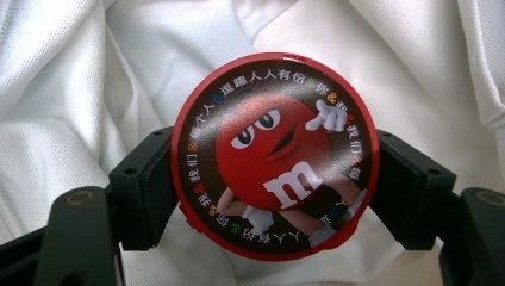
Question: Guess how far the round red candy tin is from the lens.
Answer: 0.068 meters

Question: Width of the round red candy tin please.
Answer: 0.056 meters

